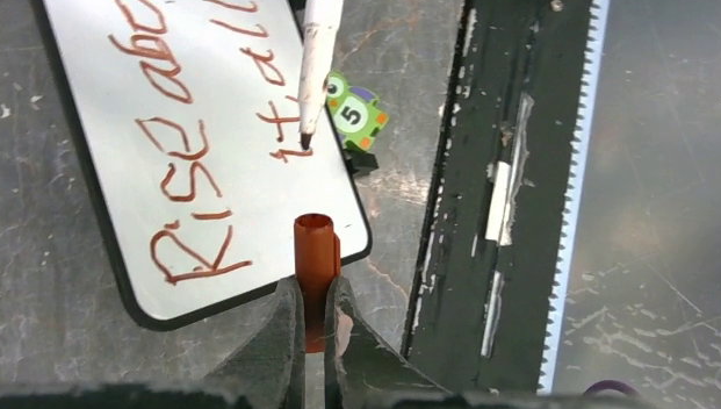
Question: Taking the spot at pixel (x=106, y=202) as the reference, how far behind it is the spot at pixel (x=53, y=284) in depth in cm?
Answer: 13.5 cm

Question: How far away does the spot at pixel (x=505, y=84) sit from the point where this was shot in cm?
Answer: 46.3 cm

Question: Give me the range from the camera to the spot at pixel (x=188, y=332). Use cm.
Answer: 38.0 cm

Question: In this picture, how far from the camera is the spot at pixel (x=137, y=214) in cm?
Answer: 24.3 cm

Question: Let me know the depth of the spot at pixel (x=422, y=285). Use cm.
Answer: 42.1 cm

